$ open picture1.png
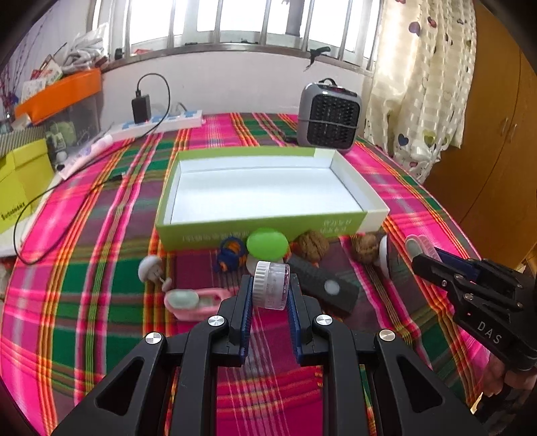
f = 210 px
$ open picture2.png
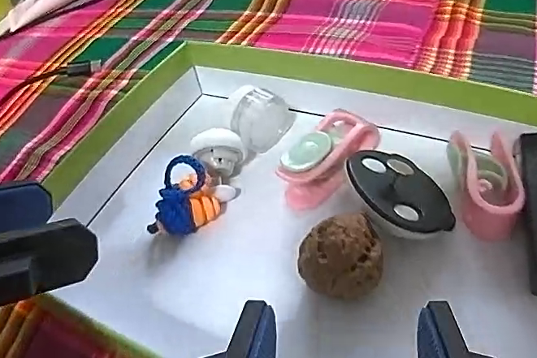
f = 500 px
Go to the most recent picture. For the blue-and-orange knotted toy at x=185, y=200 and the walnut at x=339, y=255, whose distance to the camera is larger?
The blue-and-orange knotted toy.
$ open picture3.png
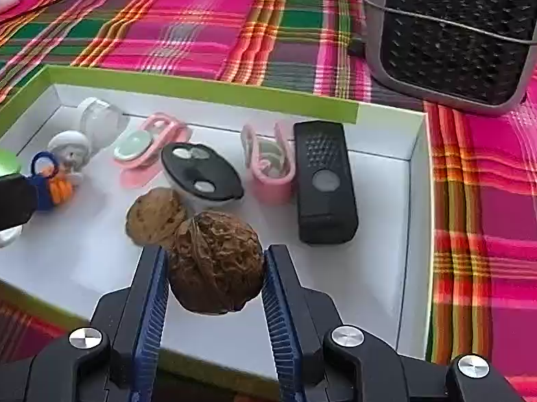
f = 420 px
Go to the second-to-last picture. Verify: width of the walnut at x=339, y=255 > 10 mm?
Yes.
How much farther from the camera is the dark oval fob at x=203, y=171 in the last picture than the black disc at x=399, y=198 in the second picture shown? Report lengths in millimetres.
30 mm.
